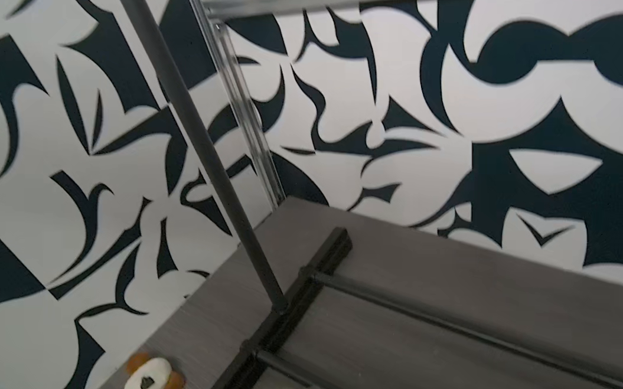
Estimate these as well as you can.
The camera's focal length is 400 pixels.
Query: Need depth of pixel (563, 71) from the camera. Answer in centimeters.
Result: 47.0 cm
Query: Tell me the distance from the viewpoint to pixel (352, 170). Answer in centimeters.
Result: 78.3 cm
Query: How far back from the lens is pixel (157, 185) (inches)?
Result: 30.3 in
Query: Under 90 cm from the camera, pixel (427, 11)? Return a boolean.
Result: True
